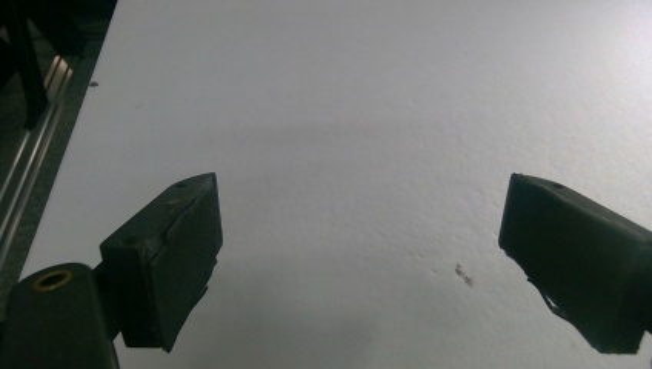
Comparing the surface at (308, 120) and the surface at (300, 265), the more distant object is the surface at (308, 120).
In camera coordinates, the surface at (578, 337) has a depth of 104 millimeters.
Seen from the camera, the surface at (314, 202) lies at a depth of 130 millimeters.
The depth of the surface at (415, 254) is 119 millimeters.
